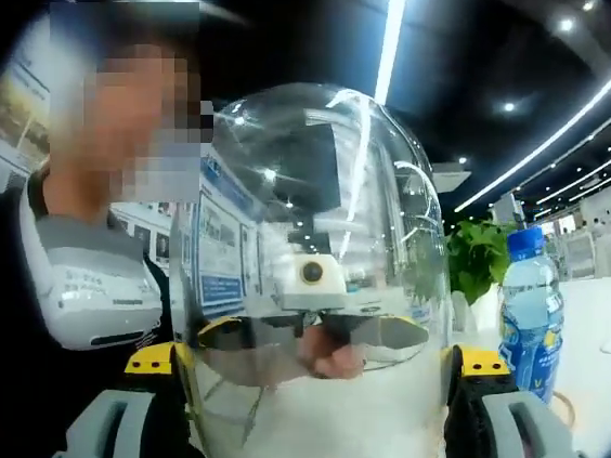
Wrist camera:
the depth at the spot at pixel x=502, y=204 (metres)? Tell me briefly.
Depth: 3.20 m.
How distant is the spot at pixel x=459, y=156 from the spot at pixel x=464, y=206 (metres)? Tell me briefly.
They're about 1.96 m apart.
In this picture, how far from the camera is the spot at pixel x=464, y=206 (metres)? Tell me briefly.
The depth is 4.41 m.
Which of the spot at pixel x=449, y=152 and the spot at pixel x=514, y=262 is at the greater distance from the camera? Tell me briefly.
It would be the spot at pixel x=449, y=152.
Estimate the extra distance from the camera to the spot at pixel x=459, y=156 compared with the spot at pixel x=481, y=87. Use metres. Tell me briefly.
Estimated 1.30 m.
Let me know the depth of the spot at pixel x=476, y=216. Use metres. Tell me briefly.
Looks like 4.41 m.
